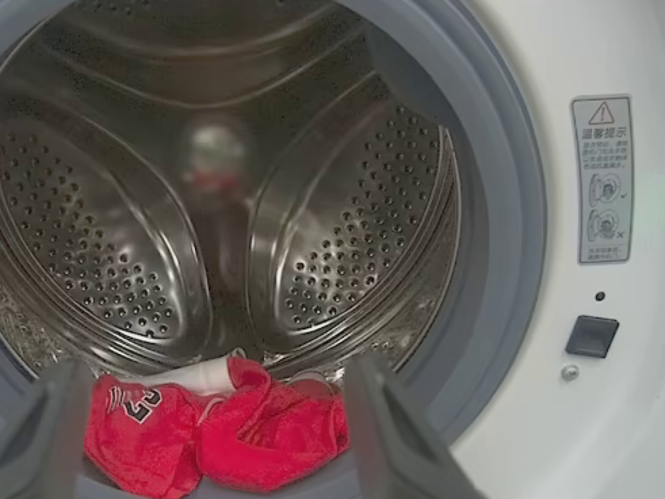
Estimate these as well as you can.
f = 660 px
Q1. From the camera's point of view, is the surface at (516, 261) or the surface at (163, 288) farther away?
A1. The farther one is the surface at (163, 288).

Q2. From the camera's point of view, is the surface at (140, 162) or the clothes at (214, 433) farther away?
A2. The farther one is the surface at (140, 162).

Q3. If you measured straight from the surface at (267, 244) to the clothes at (214, 433) with a ruler, what would you get (inches)? A rough figure will do.
A3. Roughly 12 inches.

